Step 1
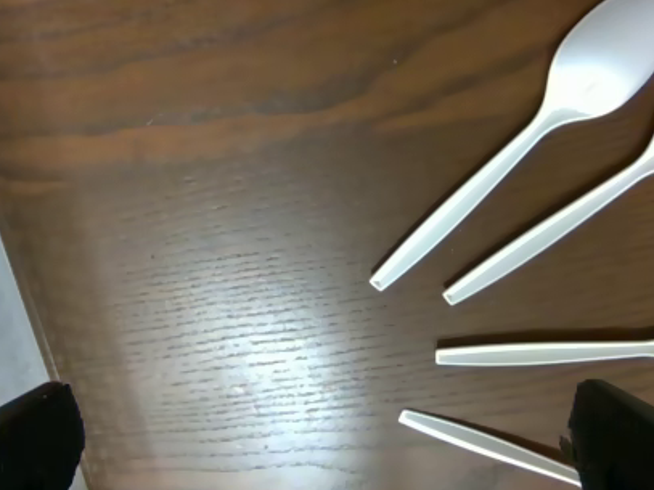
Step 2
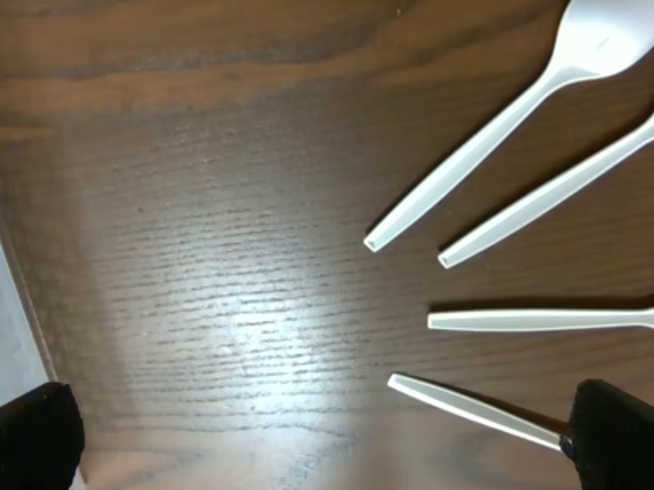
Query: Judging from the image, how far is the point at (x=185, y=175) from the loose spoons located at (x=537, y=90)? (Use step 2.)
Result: 15.1 cm
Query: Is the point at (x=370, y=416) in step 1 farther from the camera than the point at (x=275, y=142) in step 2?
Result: yes
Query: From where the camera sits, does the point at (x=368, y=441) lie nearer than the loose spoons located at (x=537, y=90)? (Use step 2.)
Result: no
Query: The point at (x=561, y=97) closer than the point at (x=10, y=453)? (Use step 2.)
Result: no
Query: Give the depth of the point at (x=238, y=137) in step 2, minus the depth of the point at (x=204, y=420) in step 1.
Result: -5.1 cm
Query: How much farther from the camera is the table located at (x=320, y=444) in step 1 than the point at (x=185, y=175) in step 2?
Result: 4.6 cm
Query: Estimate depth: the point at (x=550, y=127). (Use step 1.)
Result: 21.6 cm
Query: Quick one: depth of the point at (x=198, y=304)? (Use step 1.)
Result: 25.1 cm
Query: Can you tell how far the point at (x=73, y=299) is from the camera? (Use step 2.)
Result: 25.3 cm
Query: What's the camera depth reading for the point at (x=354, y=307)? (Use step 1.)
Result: 24.8 cm
